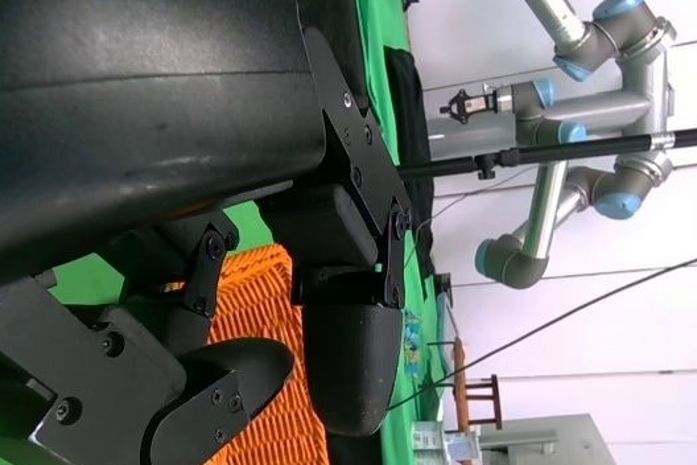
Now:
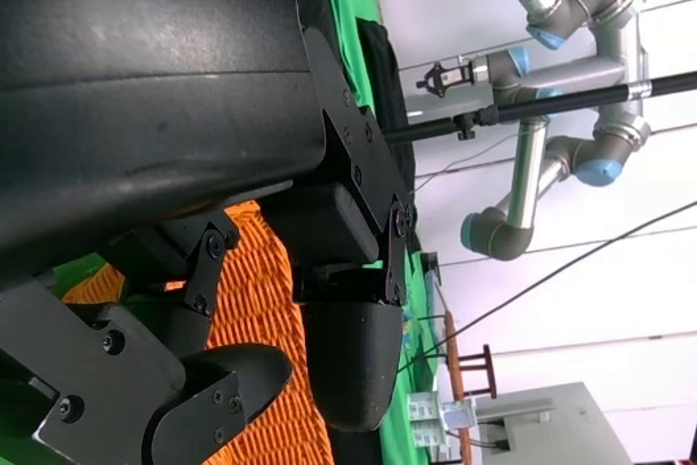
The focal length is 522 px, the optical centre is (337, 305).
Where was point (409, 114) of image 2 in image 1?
[431, 137]
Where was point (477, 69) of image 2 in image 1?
[501, 98]
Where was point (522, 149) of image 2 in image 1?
[542, 178]
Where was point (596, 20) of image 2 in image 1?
[623, 54]
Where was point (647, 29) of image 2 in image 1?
[675, 66]
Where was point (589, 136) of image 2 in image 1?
[610, 169]
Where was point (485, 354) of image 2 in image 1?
[492, 384]
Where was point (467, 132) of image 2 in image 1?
[487, 171]
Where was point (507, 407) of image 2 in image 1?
[511, 436]
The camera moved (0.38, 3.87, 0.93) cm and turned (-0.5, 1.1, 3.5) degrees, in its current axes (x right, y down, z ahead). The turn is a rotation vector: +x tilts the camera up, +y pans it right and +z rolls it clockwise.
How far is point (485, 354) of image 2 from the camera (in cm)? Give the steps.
In image 1: (492, 384)
Lens distortion: small
Corrected for the turn = (492, 384) rotated by (0.5, -1.1, -3.5) degrees = (485, 370)
Shift in y = 370 - 354 = 16 px
Pixels from centre = 370 - 305 = 65 px
Depth = (focal length * move down - pixels from centre * move ahead) / shift = (522 * 3.87 - 65 * 0.93) / 16 = (2020.14 - 60.45) / 16 = 1959.69 / 16 = 122.5 cm
